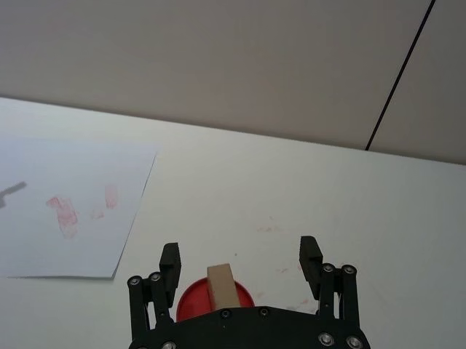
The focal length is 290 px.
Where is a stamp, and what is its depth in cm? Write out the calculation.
Position in the image: (222, 286)
Endpoints: (209, 290), (235, 284)
Span in pixels = sqrt((235 - 209)^2 + (290 - 284)^2) = 27 px
Physical span ≈ 2.0 cm
Depth = focal length * physical span / span in pixels = 290 * 2.0 / 27 = 21.5 cm
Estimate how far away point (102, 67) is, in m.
0.412
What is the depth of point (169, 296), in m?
0.145
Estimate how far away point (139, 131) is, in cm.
42.0
